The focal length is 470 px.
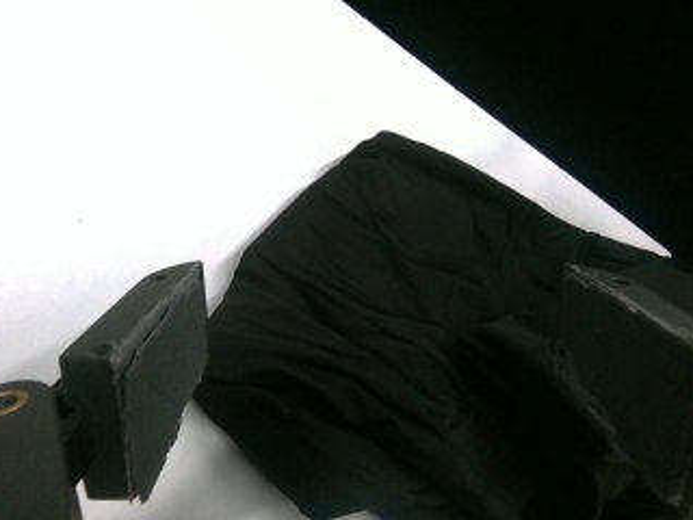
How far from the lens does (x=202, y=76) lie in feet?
0.839

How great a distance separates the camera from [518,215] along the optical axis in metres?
0.306

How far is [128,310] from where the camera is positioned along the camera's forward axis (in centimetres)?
7.2

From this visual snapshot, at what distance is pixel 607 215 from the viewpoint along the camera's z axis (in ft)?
1.364

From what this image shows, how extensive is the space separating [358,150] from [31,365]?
203 mm

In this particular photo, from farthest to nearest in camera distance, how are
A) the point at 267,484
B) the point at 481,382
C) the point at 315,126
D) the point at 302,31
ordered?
the point at 302,31, the point at 315,126, the point at 481,382, the point at 267,484

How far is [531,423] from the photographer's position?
19.2cm

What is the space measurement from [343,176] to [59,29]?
0.504 feet

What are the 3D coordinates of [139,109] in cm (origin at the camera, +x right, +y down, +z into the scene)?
(-9.5, -6.9, 21.3)

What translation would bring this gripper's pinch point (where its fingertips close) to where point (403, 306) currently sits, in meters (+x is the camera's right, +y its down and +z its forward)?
(0.017, 0.013, 0.096)

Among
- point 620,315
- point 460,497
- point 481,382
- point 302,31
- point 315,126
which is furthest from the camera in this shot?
point 302,31

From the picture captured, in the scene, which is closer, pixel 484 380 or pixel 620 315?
pixel 620 315

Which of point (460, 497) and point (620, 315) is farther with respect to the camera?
point (460, 497)

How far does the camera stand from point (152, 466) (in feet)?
0.235

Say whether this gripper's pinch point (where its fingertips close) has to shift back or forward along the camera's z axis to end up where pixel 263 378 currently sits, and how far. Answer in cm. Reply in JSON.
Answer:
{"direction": "forward", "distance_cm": 3.7}

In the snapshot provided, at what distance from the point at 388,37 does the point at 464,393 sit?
0.380 m

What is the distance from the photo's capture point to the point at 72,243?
153mm

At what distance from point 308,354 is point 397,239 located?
0.095 meters

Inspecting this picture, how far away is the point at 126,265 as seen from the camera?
0.158 meters

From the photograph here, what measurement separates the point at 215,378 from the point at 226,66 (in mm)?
202

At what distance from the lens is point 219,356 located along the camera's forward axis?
149 millimetres

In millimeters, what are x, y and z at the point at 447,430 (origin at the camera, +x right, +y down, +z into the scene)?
(37, 62, 172)

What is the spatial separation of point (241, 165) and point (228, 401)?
120mm

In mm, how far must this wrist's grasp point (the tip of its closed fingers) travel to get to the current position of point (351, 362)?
65

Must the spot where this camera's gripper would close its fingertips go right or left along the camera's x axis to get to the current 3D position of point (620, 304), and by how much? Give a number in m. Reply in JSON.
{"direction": "right", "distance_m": 0.040}

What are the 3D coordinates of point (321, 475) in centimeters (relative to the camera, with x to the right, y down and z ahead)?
(-0.7, 6.4, 13.9)

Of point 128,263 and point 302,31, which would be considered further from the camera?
point 302,31
